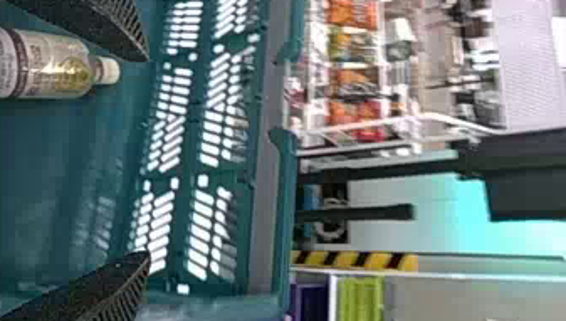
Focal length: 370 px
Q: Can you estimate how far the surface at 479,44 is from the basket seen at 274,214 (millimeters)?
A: 7805
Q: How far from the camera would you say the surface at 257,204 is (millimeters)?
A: 365
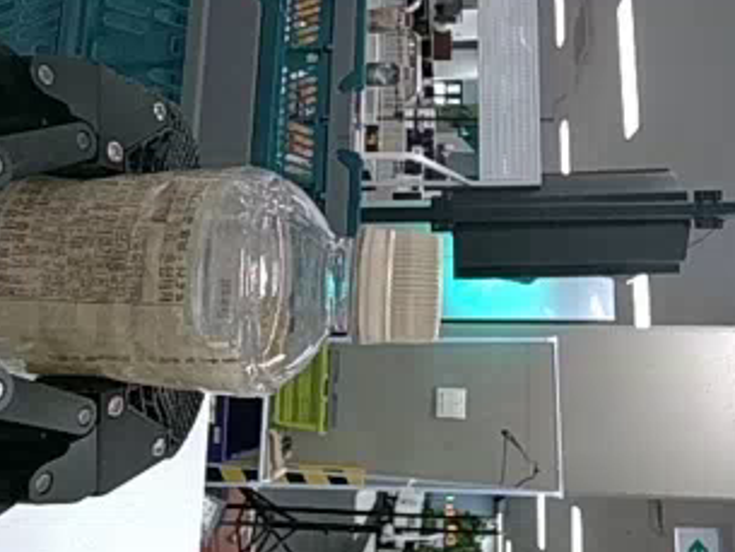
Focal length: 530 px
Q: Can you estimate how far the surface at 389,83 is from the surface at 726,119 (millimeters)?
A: 2389
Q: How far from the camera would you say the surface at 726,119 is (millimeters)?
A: 2840
